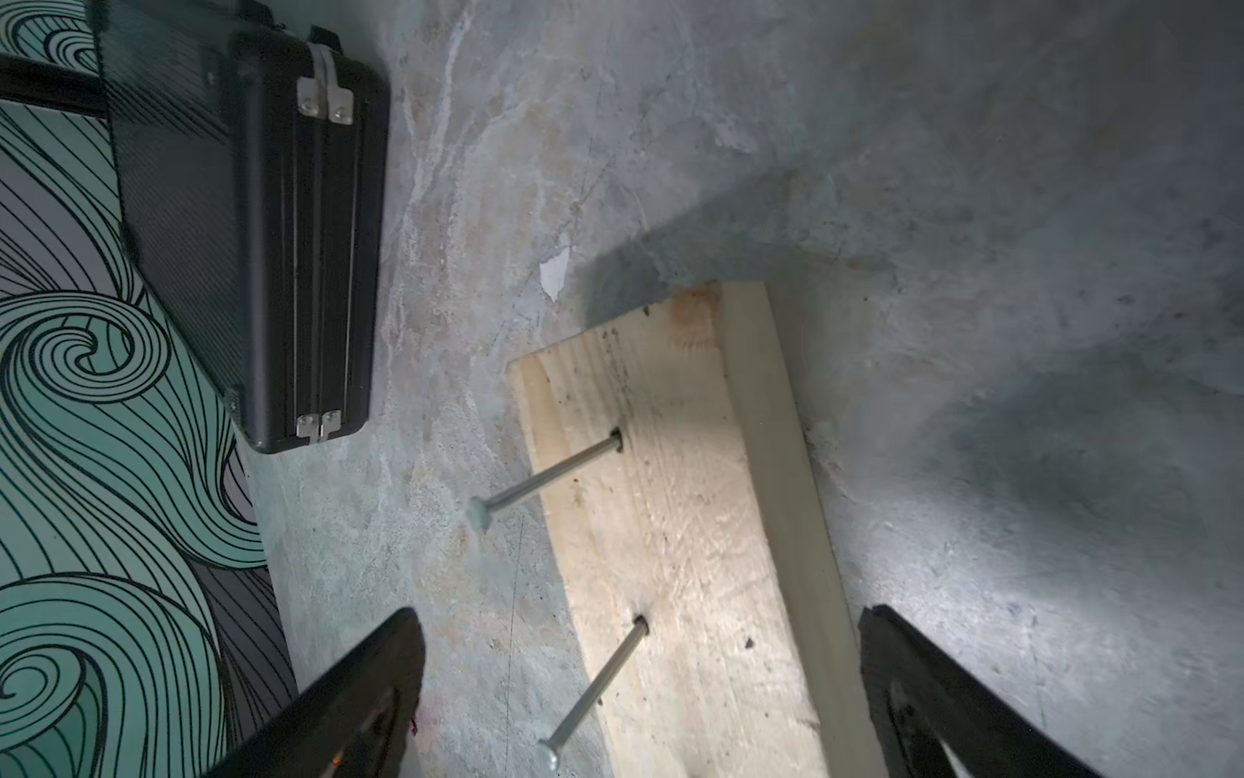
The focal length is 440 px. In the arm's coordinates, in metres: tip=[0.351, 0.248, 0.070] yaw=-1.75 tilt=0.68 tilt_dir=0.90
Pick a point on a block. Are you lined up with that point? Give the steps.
Block: at (694, 539)
Going straight down, the gripper lands at: (691, 577)
Error right in the picture ≈ 0.001 m
Error up in the picture ≈ 0.010 m
Picture right, in the arm's axes = (cos(yaw), sin(yaw)) = (cos(-1.75), sin(-1.75)) = (-0.178, -0.984)
Picture up, in the arm's axes = (-sin(yaw), cos(yaw)) = (0.984, -0.178)
Move = error right × picture right + error up × picture up = 0.001 × (-0.178, -0.984) + 0.010 × (0.984, -0.178) = (0.010, -0.003) m
Goal = tip + move = (0.351, 0.248) + (0.010, -0.003) = (0.361, 0.245) m
Distance to move = √(0.010² + (-0.003)²) = 0.010 m
Lined up (within 0.02 m)? 0.010 < 0.02, so yes
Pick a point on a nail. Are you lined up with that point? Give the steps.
Nail: at (596, 688)
Going straight down, the gripper lands at: (691, 577)
Error right in the picture ≈ -0.019 m
Error up in the picture ≈ -0.030 m
Picture right, in the arm's axes = (cos(yaw), sin(yaw)) = (cos(-1.75), sin(-1.75)) = (-0.178, -0.984)
Picture up, in the arm's axes = (-sin(yaw), cos(yaw)) = (0.984, -0.178)
Move = error right × picture right + error up × picture up = -0.019 × (-0.178, -0.984) + (-0.030) × (0.984, -0.178) = (-0.026, 0.024) m
Goal = tip + move = (0.351, 0.248) + (-0.026, 0.024) = (0.325, 0.272) m
Distance to move = √((-0.026)² + 0.024²) = 0.035 m
Lined up (within 0.02 m)? 0.035 ≥ 0.02, so no
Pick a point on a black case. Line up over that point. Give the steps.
Black case: at (256, 223)
Going straight down, the gripper lands at: (691, 577)
Error right in the picture ≈ -0.226 m
Error up in the picture ≈ 0.101 m
Picture right, in the arm's axes = (cos(yaw), sin(yaw)) = (cos(-1.75), sin(-1.75)) = (-0.178, -0.984)
Picture up, in the arm's axes = (-sin(yaw), cos(yaw)) = (0.984, -0.178)
Move = error right × picture right + error up × picture up = -0.226 × (-0.178, -0.984) + 0.101 × (0.984, -0.178) = (0.140, 0.204) m
Goal = tip + move = (0.351, 0.248) + (0.140, 0.204) = (0.491, 0.452) m
Distance to move = √(0.140² + 0.204²) = 0.247 m
Lined up to begin with (within 0.02 m)? 0.247 ≥ 0.02, so no
